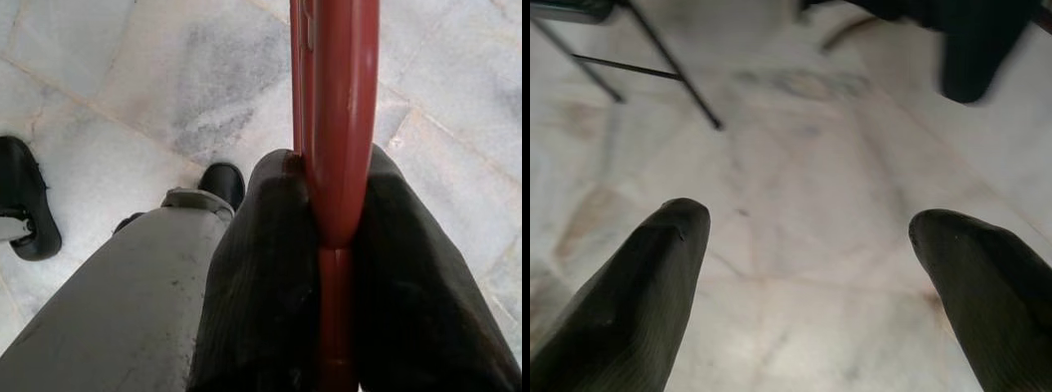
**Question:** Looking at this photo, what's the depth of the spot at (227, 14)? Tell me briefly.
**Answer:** 58.7 cm or so.

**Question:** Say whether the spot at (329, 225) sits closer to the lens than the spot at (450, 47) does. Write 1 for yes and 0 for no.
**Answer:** 1

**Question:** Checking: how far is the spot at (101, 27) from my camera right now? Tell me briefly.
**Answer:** The depth is 58.3 cm.

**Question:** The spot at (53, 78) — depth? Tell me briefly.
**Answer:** I'd estimate 59.1 cm.

